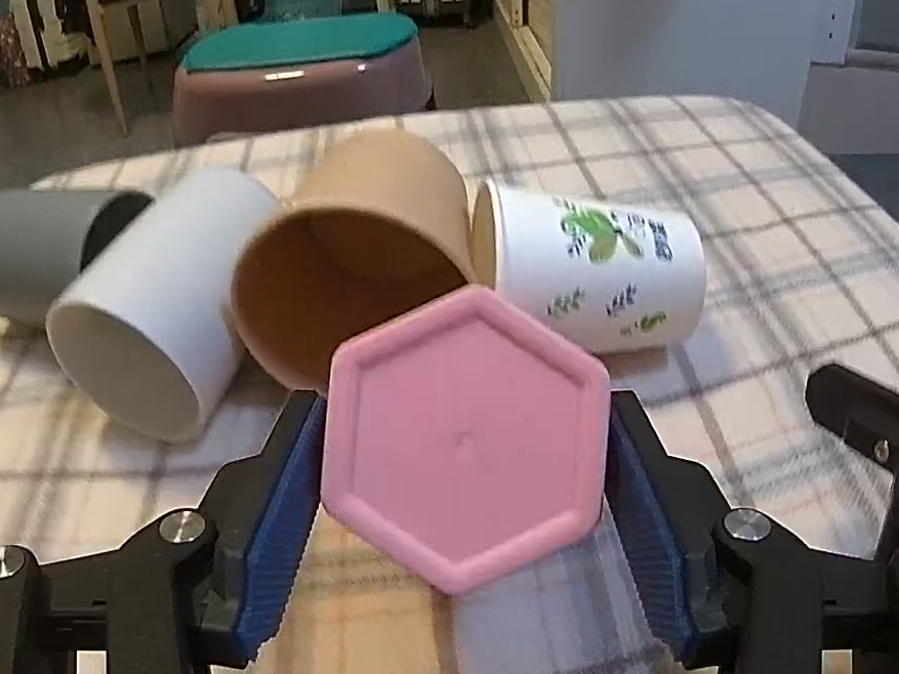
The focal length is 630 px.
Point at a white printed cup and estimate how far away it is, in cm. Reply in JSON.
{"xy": [591, 266], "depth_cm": 21.1}
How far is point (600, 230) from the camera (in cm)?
21.7
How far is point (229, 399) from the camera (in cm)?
23.7
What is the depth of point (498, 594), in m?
0.169
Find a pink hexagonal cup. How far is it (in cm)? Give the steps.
Pixel: (466, 453)
Edges: (325, 429), (605, 451)
Size in pixels = sqrt((605 - 325)**2 + (451 - 429)**2) = 281 px
Actual size ~ 4.7 cm
Depth = focal length * actual size / size in pixels = 630 * 4.7 / 281 = 10.5 cm
